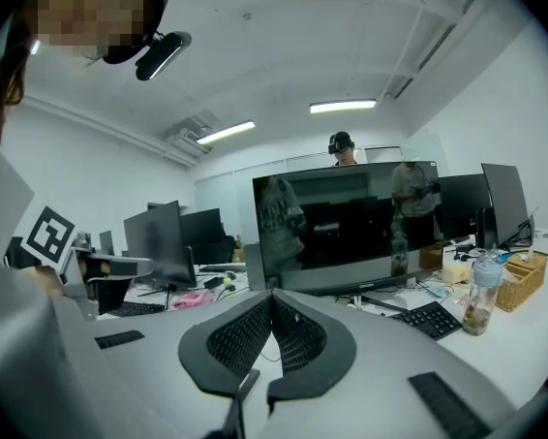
**distance from camera to point (322, 103)?**
About 2.047 metres.

**distance from camera to point (278, 332)?**
About 0.090 metres.

**distance from camera to point (214, 339)?**
About 0.053 metres.

